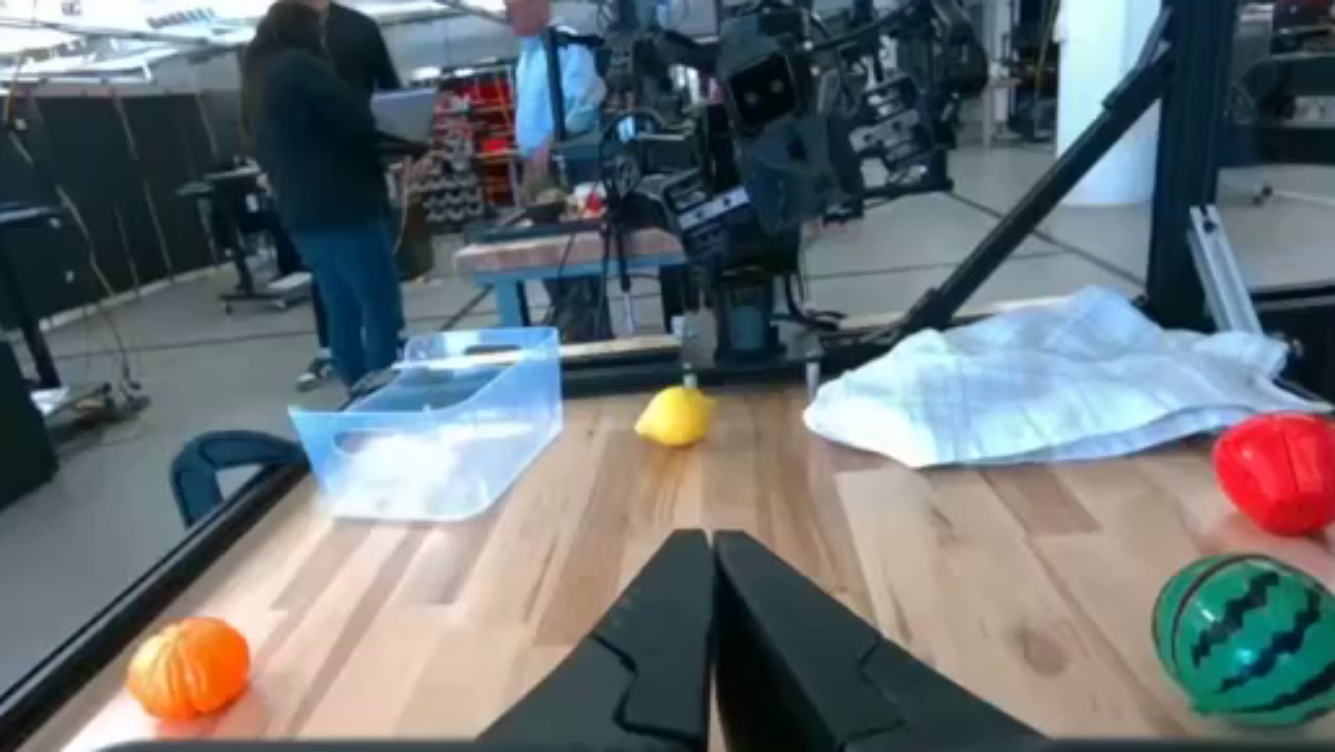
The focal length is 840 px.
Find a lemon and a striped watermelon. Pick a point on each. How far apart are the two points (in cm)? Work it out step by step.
Lemon: pixel (672, 423), depth ≈ 62.9 cm
Striped watermelon: pixel (1253, 628), depth ≈ 29.4 cm
Gap across the image ≈ 20.9 cm
Depth gap = 62.9 - 29.4 = 33.5 cm
Straight-line distance = sqrt(gap across the image^2 + depth gap^2) = sqrt(20.9^2 + 33.5^2) = 39.5 cm
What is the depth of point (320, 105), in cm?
242.6
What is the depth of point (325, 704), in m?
0.395
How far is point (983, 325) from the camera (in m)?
0.683
